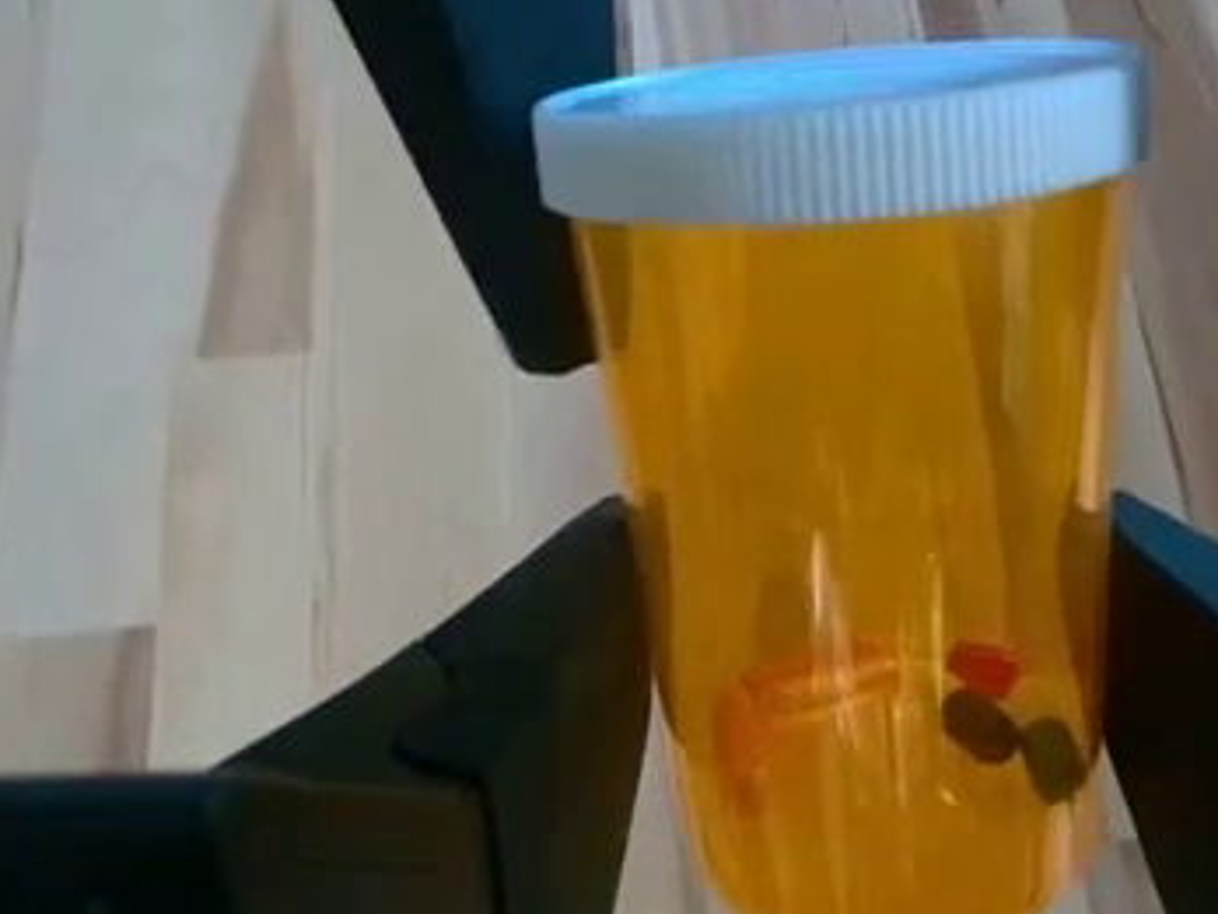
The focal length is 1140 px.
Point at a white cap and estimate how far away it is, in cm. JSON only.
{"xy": [950, 127], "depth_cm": 7.1}
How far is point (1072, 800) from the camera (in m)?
0.09
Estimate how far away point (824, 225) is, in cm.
7.4
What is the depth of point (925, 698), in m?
0.09
